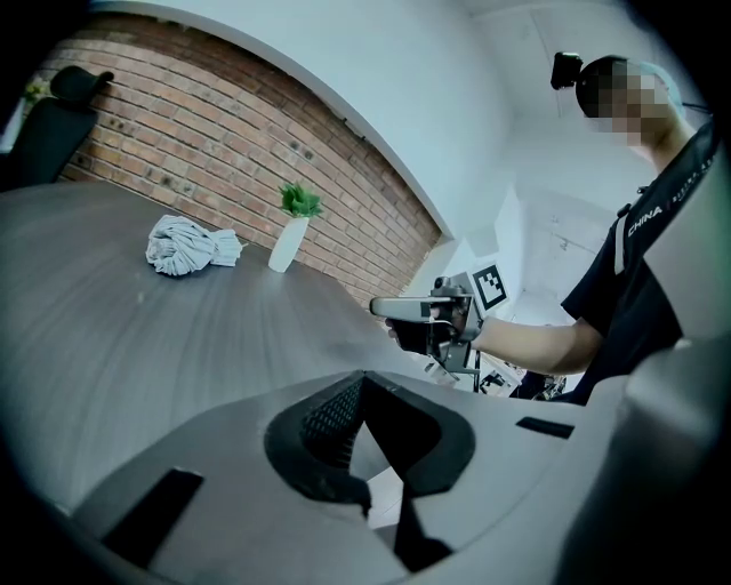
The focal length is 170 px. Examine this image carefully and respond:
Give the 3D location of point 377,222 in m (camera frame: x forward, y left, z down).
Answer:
(0.934, -0.065, -0.381)

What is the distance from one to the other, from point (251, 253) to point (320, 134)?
572mm

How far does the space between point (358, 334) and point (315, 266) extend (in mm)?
520

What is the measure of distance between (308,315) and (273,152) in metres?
0.654

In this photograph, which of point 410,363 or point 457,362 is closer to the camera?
point 457,362

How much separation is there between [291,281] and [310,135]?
616 mm

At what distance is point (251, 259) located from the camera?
0.492 metres

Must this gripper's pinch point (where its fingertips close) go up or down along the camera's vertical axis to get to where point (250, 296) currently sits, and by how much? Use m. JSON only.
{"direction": "up", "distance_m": 0.038}

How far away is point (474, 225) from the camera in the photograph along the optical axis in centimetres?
106.8

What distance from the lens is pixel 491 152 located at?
3.192 ft

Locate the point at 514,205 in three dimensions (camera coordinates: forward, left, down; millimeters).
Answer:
(1082, -1236, -703)

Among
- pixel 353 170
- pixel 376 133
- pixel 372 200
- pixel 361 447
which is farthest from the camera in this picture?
pixel 372 200

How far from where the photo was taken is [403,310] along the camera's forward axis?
216 mm

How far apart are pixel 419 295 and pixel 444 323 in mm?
1054

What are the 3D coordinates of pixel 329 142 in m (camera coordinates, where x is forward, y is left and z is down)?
(0.607, 0.159, -0.643)

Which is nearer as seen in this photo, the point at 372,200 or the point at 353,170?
the point at 353,170

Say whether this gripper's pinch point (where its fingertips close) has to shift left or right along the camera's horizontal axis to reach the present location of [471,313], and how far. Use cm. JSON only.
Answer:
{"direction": "right", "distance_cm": 12.9}

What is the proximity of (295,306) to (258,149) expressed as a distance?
63.3 cm

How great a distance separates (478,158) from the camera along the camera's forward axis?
36.38 inches

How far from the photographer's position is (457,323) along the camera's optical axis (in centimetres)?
21.8

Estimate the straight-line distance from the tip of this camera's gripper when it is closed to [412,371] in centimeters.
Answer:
37.9

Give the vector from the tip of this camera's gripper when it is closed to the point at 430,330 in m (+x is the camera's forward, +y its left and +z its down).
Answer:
(0.128, -0.085, 0.007)

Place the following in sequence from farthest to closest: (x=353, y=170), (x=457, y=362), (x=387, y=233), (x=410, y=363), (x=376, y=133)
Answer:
1. (x=387, y=233)
2. (x=353, y=170)
3. (x=376, y=133)
4. (x=410, y=363)
5. (x=457, y=362)

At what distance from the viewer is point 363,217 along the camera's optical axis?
87.6 centimetres

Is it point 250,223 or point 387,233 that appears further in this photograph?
point 387,233

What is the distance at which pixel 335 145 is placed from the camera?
62.6 cm

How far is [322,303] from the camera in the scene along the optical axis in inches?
20.58
